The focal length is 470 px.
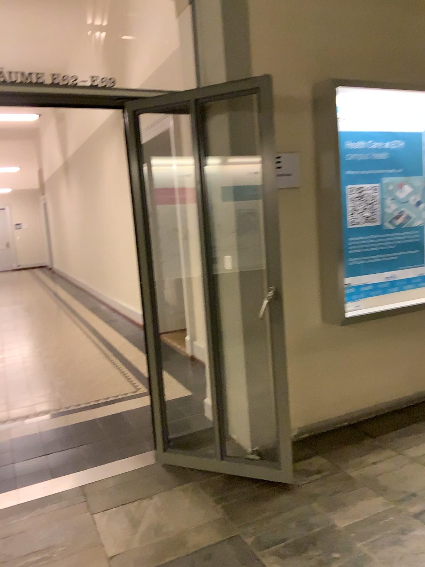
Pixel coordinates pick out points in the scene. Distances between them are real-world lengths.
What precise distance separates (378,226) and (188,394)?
190 centimetres

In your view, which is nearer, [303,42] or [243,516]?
[243,516]

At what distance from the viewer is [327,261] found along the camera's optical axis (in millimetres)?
2975

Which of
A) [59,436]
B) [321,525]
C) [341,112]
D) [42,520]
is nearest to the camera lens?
[321,525]

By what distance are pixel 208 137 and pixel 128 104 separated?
495mm

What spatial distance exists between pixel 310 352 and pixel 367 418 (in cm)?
70

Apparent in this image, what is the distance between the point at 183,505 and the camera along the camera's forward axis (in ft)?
7.85

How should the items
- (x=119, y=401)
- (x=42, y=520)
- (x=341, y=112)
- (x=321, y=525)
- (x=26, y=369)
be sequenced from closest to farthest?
(x=321, y=525) < (x=42, y=520) < (x=341, y=112) < (x=119, y=401) < (x=26, y=369)

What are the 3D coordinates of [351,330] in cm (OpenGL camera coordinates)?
(95, -36, -320)

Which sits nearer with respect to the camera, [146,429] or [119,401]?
[146,429]

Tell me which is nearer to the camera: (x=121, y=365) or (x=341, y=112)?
(x=341, y=112)

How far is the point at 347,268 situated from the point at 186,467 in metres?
1.60

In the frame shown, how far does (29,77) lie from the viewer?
2568mm

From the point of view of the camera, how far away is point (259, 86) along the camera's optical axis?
226cm

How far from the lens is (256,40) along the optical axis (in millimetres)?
2703

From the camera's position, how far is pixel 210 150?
2.79 meters

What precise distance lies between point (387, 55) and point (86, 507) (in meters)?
3.28

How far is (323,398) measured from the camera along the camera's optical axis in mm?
3148

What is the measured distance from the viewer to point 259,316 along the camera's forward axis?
9.19ft

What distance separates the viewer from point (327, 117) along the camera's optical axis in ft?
9.39

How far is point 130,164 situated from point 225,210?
0.61 metres

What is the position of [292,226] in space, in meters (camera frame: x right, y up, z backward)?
(0.50, 0.32, -2.92)

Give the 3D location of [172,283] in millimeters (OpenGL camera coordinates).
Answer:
(-396, -63, -4793)
